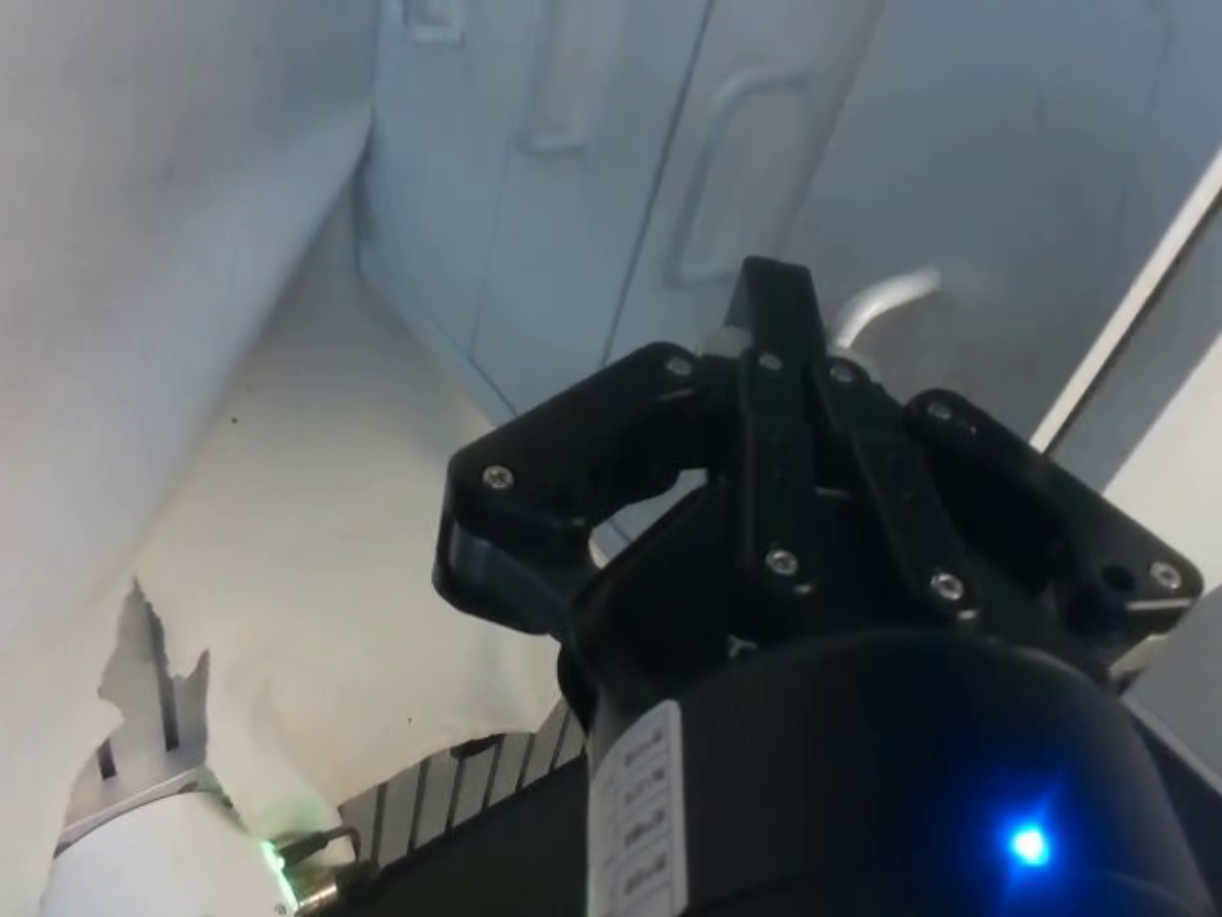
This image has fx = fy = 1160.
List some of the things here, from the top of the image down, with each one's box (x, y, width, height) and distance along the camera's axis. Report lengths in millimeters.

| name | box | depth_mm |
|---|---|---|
| gray metal cabinet | [474, 0, 234, 409] | 378 |
| white fabric sheet | [0, 0, 376, 917] | 458 |
| gray metal cabinet | [365, 0, 170, 353] | 443 |
| gray metal cabinet | [783, 0, 435, 434] | 260 |
| white fabric sheet | [137, 212, 421, 625] | 669 |

